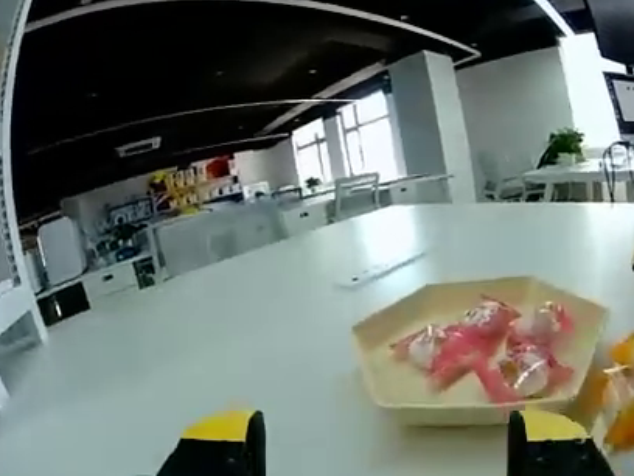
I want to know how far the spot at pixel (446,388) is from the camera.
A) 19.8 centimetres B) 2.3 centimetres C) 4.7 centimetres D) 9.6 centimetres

A

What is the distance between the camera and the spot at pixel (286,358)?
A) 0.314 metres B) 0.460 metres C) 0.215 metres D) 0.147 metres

A

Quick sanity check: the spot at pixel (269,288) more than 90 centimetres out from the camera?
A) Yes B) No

B

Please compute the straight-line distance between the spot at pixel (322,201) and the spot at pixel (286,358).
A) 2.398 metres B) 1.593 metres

A

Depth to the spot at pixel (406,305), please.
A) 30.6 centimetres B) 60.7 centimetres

A

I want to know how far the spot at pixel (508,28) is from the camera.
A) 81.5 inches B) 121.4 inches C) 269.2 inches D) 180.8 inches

B

